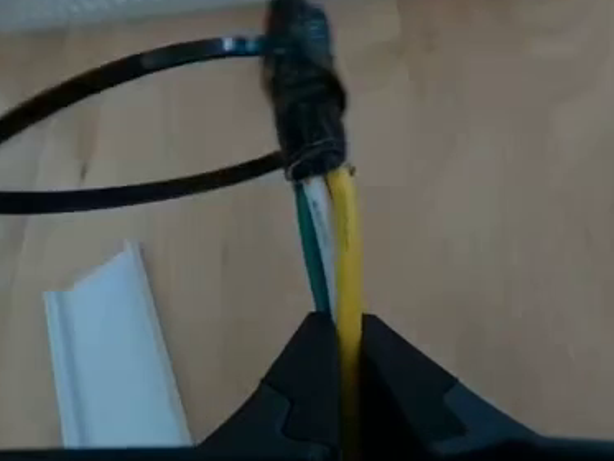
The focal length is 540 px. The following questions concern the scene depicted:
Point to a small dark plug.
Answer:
(307, 89)

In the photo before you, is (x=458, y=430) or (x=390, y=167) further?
(x=390, y=167)

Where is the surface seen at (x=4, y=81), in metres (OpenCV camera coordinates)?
(-0.212, -0.104, 0.367)

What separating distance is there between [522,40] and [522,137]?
0.141ft

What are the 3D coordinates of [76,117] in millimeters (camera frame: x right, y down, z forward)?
(-136, -66, 312)

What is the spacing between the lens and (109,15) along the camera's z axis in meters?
0.333

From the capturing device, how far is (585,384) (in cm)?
15.0

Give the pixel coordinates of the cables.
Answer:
[326,237]

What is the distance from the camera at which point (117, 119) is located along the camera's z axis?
0.294 m

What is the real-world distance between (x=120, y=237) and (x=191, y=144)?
57 millimetres

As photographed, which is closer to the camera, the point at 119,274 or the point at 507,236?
the point at 507,236

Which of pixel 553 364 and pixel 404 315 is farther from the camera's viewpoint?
pixel 404 315

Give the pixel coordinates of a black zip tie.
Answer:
(71, 130)

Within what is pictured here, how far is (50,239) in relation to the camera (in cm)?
27.5

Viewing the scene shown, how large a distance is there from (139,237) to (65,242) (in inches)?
1.95

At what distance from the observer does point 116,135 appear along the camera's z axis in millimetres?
288

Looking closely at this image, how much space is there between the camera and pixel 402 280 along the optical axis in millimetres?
185

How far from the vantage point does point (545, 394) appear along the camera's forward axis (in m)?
0.153

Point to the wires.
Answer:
(344, 293)

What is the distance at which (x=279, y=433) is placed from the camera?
0.199 feet
